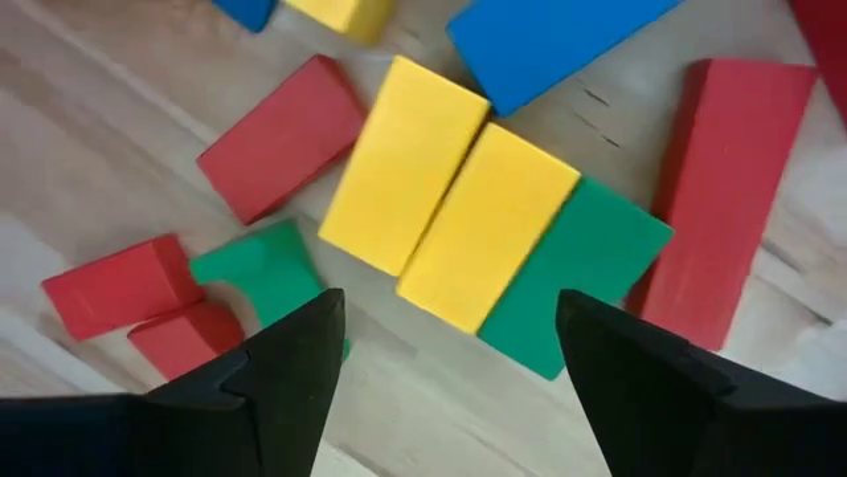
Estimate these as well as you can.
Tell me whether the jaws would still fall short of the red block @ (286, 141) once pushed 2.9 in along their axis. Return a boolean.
False
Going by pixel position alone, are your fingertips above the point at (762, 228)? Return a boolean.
False
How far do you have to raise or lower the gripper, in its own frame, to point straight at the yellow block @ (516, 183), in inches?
up by 1.0
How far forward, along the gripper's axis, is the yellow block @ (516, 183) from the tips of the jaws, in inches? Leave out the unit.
1.2
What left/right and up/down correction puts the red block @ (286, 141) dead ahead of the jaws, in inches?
left by 2.3; up by 1.4
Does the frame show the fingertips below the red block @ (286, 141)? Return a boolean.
True
